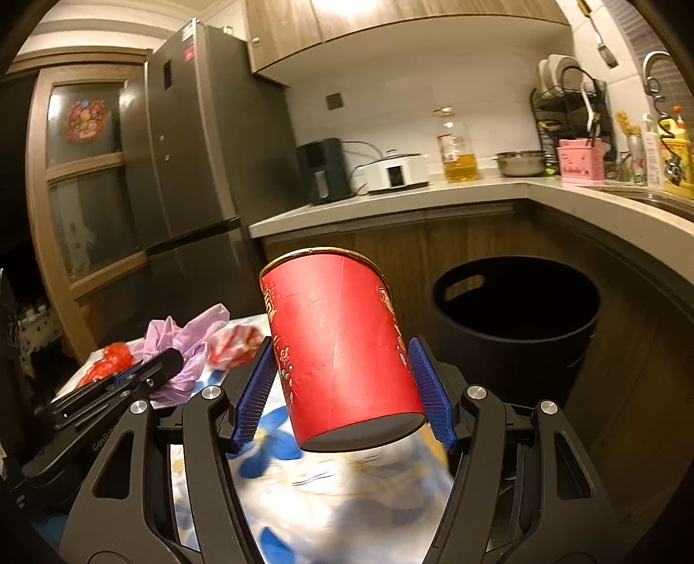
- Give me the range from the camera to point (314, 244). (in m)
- 0.927 meters
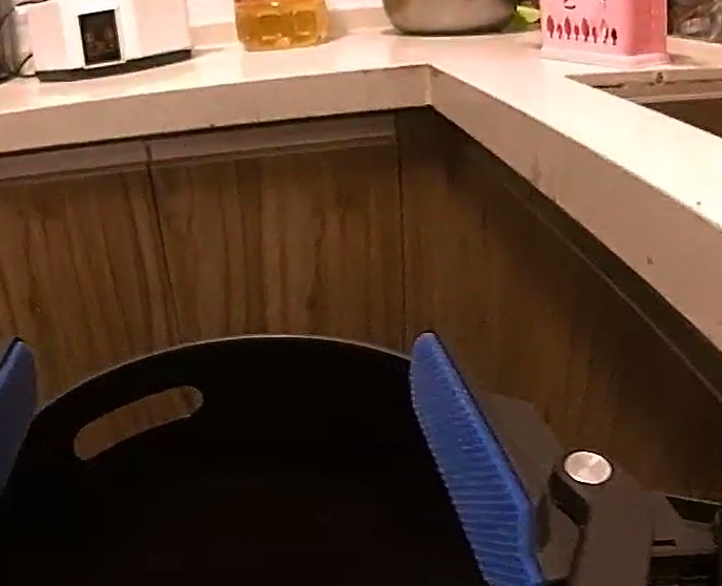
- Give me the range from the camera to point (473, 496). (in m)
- 0.102 meters
